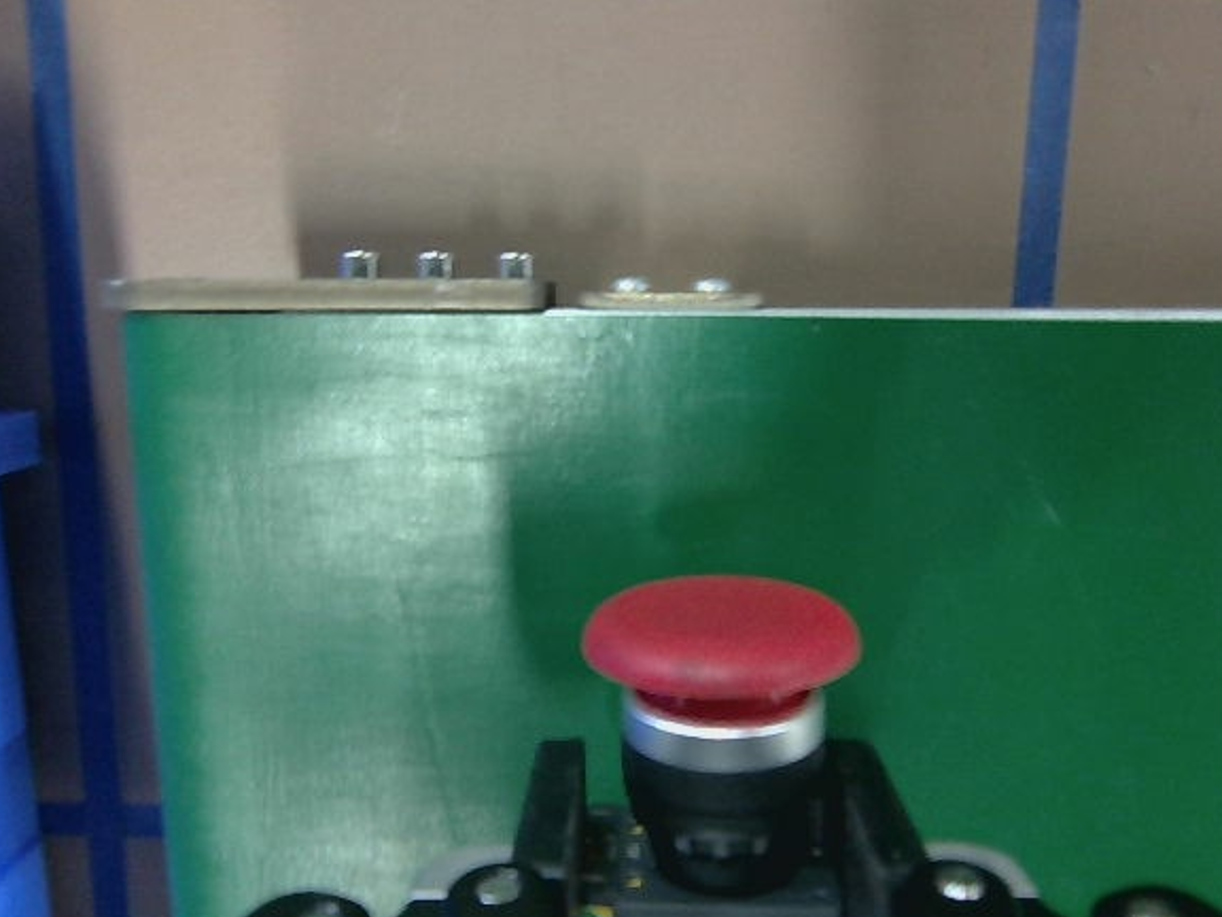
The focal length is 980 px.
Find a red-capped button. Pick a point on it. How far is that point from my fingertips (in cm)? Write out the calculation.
Where the fingertips would meet: at (718, 796), depth ≈ 16.0 cm
Red-capped button: at (686, 639), depth ≈ 13.7 cm
Forward = object depth − fingertip depth = 13.7 − 16.0 = -2.3 cm
Right of the fingertips ≈ -0.6 cm
Down from the fingertips ≈ -3.0 cm
Distance = √(forward² + right² + down²) = √((-2.3)² + (-0.6)² + (-3.0)²) = 3.8 cm
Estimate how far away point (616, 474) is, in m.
0.18
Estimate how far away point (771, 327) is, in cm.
17.6
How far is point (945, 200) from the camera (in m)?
0.24
